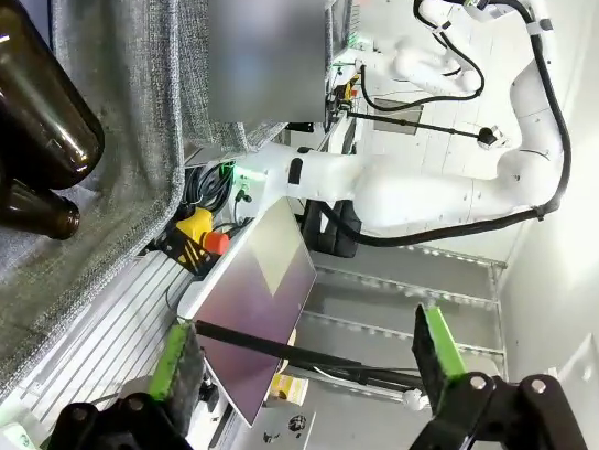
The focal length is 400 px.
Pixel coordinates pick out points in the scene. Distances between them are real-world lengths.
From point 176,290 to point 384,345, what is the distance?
2.93m

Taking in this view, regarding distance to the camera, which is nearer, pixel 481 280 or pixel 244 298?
pixel 244 298

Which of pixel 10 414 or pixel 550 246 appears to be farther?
pixel 550 246

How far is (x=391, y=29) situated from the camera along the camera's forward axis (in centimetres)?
280.6

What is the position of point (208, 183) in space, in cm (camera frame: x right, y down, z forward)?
(-17.8, -8.1, 76.4)

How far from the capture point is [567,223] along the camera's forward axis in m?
2.73

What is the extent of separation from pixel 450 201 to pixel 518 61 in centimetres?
276.3

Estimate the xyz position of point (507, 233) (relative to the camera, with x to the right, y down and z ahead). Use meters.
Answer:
(2.183, 0.091, 3.802)

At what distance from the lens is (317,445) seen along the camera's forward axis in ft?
8.42

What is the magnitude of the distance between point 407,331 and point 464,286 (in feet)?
3.06

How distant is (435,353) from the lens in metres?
0.11

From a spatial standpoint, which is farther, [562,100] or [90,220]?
[562,100]

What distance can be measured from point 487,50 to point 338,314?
2628 mm

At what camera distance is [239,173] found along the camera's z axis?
86.2 centimetres

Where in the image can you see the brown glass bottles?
(4,82)

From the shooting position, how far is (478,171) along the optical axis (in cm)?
341.3

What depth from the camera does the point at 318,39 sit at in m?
0.50

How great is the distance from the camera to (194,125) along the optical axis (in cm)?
30.1
